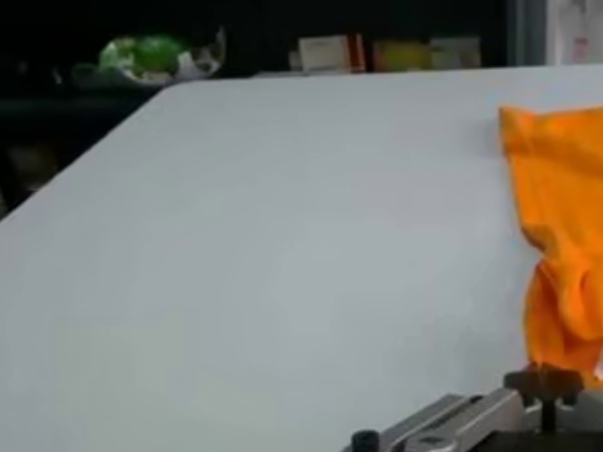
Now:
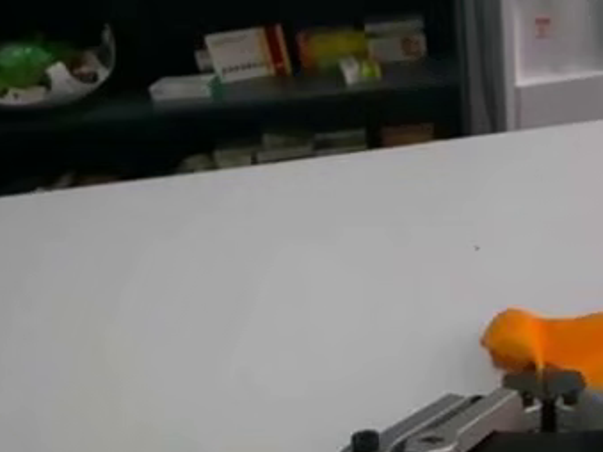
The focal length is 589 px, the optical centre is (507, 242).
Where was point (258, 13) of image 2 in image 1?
[342, 24]
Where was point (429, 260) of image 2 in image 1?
[487, 112]
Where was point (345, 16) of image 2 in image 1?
[414, 32]
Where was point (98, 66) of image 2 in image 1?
[211, 60]
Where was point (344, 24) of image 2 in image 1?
[412, 38]
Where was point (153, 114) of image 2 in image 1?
hidden
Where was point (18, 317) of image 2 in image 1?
[262, 122]
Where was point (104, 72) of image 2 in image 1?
[215, 64]
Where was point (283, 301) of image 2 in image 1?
[406, 122]
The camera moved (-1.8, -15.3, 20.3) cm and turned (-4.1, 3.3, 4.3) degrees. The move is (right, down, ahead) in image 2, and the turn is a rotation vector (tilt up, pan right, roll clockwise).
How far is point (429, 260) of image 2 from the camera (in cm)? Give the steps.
Match in image 1: (487, 112)
Lens distortion: small
With the camera's turn undone = (487, 112) rotated by (4.1, -3.3, -4.3) degrees = (441, 70)
Parallax in y = 70 - 260 = -190 px
Pixels from centre = 70 - 242 = -172 px
Depth = (focal length * move down - pixels from centre * move ahead) / parallax = (589 * (-15.3) - (-172) * 20.3) / (-190) = (-9011.7 - (-3491.6)) / (-190) = -5520.1 / (-190) = 29.1 cm
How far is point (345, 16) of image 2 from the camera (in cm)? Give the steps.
Match in image 1: (414, 32)
Lens distortion: small
With the camera's turn undone = (414, 32) rotated by (4.1, -3.3, -4.3) degrees = (358, -10)
Parallax in y = -10 - 16 = -26 px
Pixels from centre = -10 - 242 = -252 px
Depth = (focal length * move down - pixels from centre * move ahead) / parallax = (589 * (-15.3) - (-252) * 20.3) / (-26) = (-9011.7 - (-5115.6)) / (-26) = -3896.1 / (-26) = 149.8 cm
